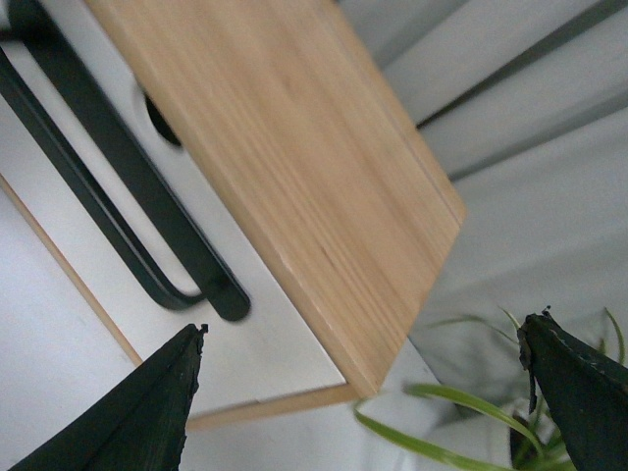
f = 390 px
point column 587, row 284 depth (from camera): 16.3 inches
point column 508, row 87 camera distance: 14.2 inches
lens-to-point column 345, row 436 distance: 17.1 inches
point column 595, row 287 distance to camera: 16.2 inches
d_depth(point column 426, row 127, point column 518, row 34): 3.4 inches
